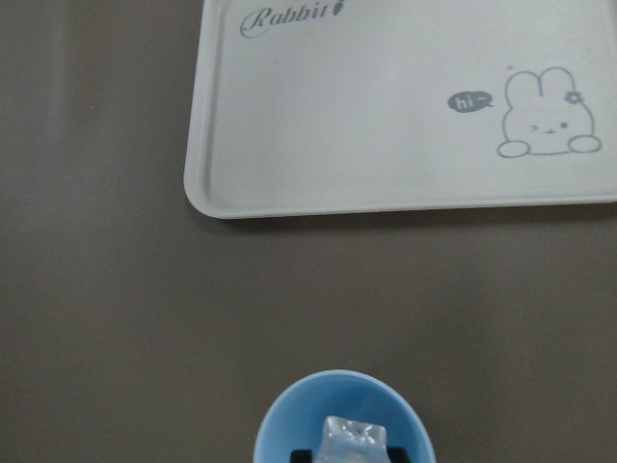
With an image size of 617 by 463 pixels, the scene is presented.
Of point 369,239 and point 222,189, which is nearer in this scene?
point 369,239

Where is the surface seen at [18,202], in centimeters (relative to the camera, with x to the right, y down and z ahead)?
(-24.4, -2.3, 37.3)

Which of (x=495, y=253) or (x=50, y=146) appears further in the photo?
(x=50, y=146)

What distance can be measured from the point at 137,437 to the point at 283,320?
0.404 feet

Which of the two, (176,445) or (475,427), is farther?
(176,445)

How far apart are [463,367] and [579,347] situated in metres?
0.064

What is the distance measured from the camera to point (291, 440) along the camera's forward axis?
0.736 feet

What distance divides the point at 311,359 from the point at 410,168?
0.462 ft

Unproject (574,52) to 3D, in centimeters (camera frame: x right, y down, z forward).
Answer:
(17.6, -11.8, 29.5)

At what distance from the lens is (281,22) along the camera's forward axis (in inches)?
14.18

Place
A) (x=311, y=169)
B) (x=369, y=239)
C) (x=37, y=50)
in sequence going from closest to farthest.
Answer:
(x=369, y=239) → (x=311, y=169) → (x=37, y=50)

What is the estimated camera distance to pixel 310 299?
29.1cm

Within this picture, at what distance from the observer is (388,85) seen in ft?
1.054

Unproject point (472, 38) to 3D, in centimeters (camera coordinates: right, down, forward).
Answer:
(11.6, -13.6, 31.6)

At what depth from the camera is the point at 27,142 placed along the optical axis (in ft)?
1.278

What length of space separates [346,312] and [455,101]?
16.1 cm

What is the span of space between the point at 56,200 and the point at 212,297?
0.546 ft

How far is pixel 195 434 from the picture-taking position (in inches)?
11.19

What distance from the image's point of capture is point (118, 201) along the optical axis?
349mm

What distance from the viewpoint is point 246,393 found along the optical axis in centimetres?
28.4

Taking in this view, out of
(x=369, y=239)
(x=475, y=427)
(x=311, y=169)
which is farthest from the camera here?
(x=311, y=169)

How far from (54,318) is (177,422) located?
5.04 inches

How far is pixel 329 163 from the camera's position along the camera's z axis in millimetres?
315
